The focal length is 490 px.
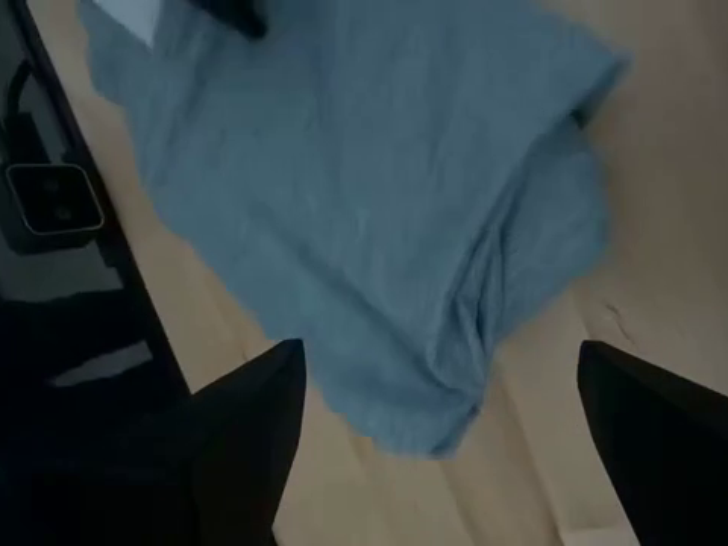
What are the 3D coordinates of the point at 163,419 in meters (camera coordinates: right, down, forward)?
(-0.028, 0.021, 0.071)

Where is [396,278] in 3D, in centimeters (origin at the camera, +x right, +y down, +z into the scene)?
(1.5, 0.2, 22.2)

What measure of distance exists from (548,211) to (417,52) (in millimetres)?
85

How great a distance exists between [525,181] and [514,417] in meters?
0.110

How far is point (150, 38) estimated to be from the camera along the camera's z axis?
10.78 inches

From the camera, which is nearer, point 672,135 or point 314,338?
point 672,135

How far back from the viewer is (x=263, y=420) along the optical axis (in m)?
0.082

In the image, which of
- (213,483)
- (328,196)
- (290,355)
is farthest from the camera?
(328,196)

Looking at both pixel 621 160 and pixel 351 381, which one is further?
pixel 351 381

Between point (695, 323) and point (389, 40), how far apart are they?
17.0 centimetres

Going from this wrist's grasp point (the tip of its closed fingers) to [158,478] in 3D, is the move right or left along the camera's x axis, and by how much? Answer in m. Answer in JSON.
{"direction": "left", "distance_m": 0.040}

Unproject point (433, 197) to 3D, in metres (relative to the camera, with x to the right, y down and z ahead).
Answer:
(0.029, -0.032, 0.208)

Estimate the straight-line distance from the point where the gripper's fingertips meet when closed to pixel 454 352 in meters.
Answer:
0.109

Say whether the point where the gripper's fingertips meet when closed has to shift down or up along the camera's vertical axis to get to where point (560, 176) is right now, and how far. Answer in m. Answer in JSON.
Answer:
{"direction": "up", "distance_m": 0.056}

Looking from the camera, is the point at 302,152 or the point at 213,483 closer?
the point at 213,483

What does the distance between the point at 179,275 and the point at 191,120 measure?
0.310 feet

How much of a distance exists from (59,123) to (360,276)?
0.236 metres

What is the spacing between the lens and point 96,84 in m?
0.312

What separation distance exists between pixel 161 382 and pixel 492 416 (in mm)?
222

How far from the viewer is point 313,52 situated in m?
0.229

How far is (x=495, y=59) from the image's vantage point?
189 millimetres

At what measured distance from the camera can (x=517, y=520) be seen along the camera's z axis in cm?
23.3

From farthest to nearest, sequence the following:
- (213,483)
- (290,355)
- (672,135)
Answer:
1. (672,135)
2. (290,355)
3. (213,483)

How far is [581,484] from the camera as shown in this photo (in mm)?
215

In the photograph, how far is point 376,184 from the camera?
22.2cm

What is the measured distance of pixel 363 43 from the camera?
21.6 centimetres

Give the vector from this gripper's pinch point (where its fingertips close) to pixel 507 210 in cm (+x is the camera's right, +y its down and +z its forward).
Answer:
(3.9, -4.4, 8.5)
